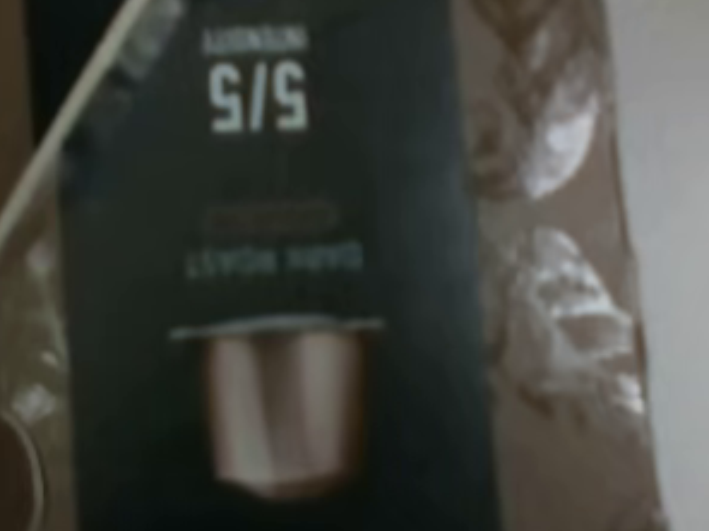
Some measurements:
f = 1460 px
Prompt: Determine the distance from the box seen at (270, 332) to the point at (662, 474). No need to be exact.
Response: 69 mm.

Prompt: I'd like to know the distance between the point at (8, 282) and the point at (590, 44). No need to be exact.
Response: 56 mm.

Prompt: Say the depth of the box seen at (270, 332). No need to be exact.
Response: 125 mm.

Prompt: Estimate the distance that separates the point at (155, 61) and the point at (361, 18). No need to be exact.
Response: 19 mm.

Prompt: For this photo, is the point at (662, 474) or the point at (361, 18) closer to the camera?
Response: The point at (361, 18).

